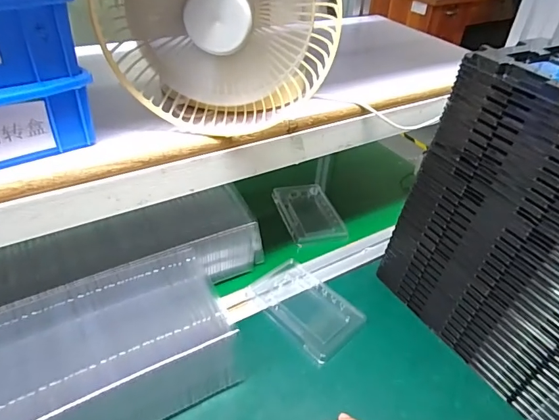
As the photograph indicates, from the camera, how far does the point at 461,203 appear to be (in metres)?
0.441

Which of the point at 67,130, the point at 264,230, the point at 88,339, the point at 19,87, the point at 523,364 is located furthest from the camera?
the point at 264,230

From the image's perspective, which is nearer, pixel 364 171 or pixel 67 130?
pixel 67 130

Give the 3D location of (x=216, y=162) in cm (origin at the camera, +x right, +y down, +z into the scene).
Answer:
(-6.2, -4.6, 40.9)

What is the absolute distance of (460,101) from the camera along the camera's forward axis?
0.416 metres

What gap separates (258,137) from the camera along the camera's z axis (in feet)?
1.385

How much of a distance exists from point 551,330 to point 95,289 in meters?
0.437

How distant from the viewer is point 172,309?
426mm

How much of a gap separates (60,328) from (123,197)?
13.3 centimetres

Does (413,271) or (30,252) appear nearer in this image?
(30,252)

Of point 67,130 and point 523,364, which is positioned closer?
point 67,130

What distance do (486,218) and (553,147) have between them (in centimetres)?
9.5

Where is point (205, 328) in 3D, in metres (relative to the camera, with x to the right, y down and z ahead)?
(-0.070, 0.112, 0.396)

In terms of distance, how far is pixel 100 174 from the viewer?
351 mm

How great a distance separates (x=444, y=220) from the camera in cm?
46.5

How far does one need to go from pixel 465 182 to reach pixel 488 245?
0.068 metres

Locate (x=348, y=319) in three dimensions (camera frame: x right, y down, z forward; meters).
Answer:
(0.085, 0.134, 0.514)

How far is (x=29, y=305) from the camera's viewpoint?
0.397 m

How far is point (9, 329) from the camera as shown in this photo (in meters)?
0.373

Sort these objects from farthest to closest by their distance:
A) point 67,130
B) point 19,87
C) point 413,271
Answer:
1. point 413,271
2. point 67,130
3. point 19,87

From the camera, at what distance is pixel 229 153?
0.411m

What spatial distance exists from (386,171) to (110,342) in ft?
2.469

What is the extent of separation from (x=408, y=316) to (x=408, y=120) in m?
0.247
